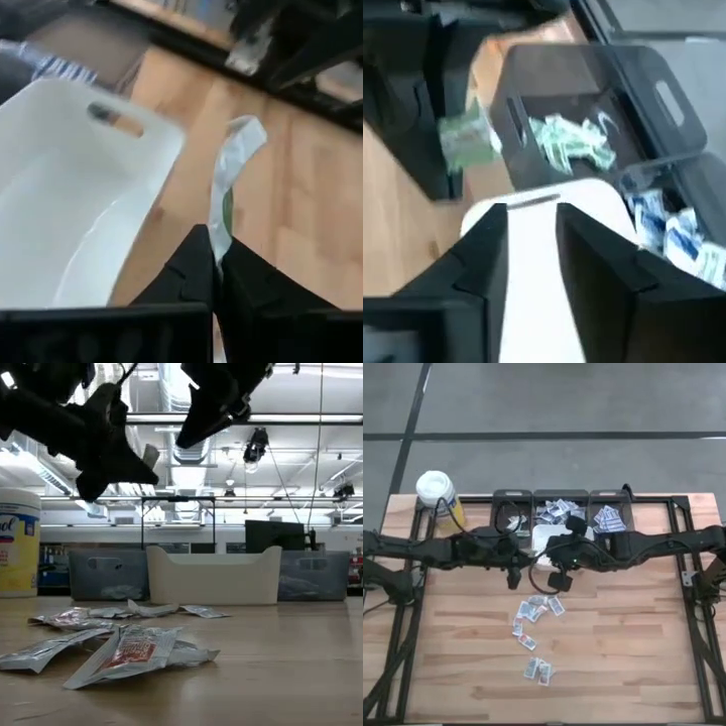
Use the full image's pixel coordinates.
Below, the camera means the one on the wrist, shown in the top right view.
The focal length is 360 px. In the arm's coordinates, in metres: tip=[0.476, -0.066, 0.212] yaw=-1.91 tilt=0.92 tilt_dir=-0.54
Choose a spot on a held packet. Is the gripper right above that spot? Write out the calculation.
Held packet: at (465, 142)
Going straight down, the gripper lands at: (449, 318)
Error right in the picture ≈ -0.021 m (measured in the arm's xy plane; from this camera angle, the point appears right of the landing spot)
Error up in the picture ≈ 0.045 m
Picture right, in the arm's axes = (cos(yaw), sin(yaw)) = (cos(-1.91), sin(-1.91)) = (-0.333, -0.943)
Picture up, in the arm's axes = (-sin(yaw), cos(yaw)) = (0.943, -0.333)
Move = error right · picture right + error up · picture up = -0.021 · (-0.333, -0.943) + 0.045 · (0.943, -0.333) = (0.049, 0.005) m
Target = tip + move = (0.476, -0.066) + (0.049, 0.005) = (0.525, -0.061) m
Length of the move = √(0.049² + 0.005²) = 0.049 m
Lined up (within 0.02 m)? 0.049 ≥ 0.02, so no
